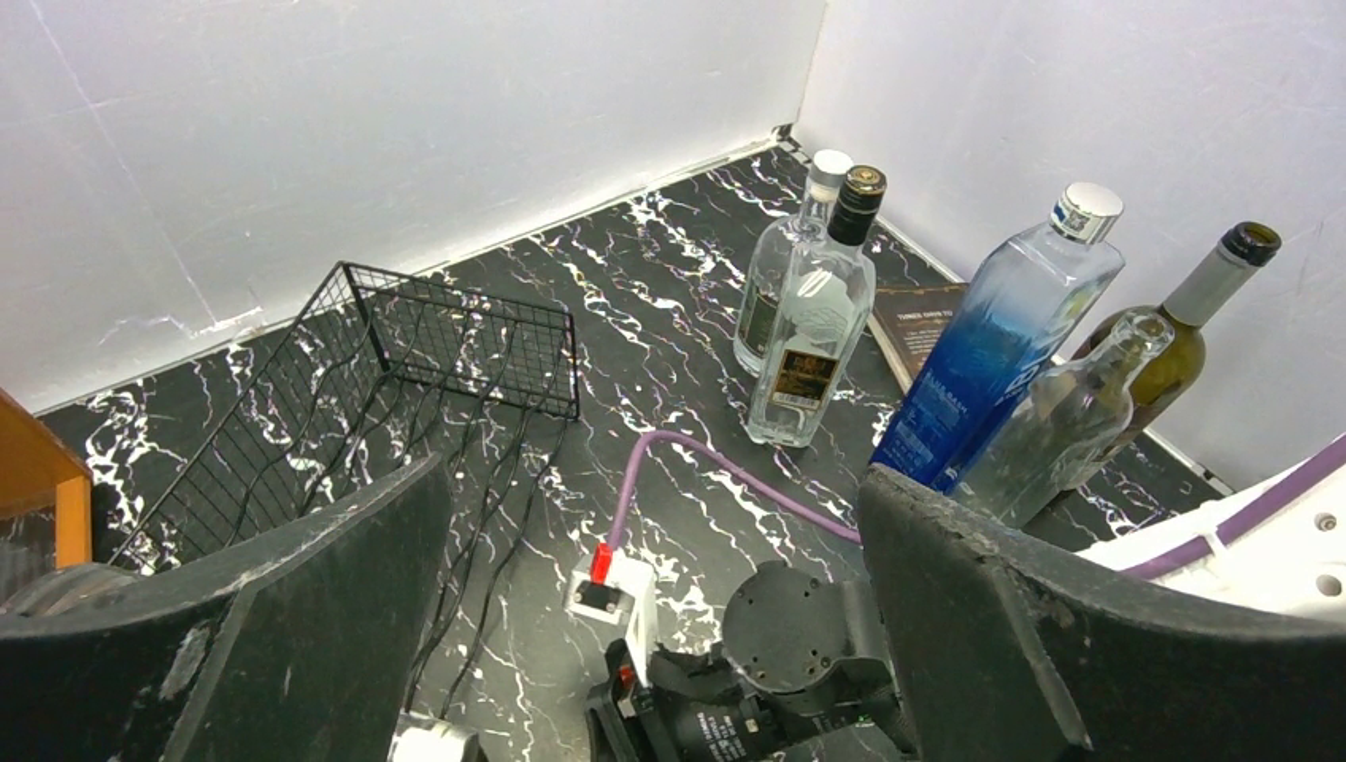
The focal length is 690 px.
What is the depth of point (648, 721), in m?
0.357
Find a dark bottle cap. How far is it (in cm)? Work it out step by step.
Position in the image: (867, 183)
Endpoints: (843, 242), (872, 168)
Span in the image = sqrt((872 - 843)**2 + (242 - 168)**2) = 79 px
Real span ~ 5.2 cm
Depth = focal length * real span / span in the image = 690 * 5.2 / 79 = 45.4 cm
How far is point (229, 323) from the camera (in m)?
0.688
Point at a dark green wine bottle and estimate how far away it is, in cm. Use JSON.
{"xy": [1245, 250], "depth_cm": 42.4}
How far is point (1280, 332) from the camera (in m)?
0.602
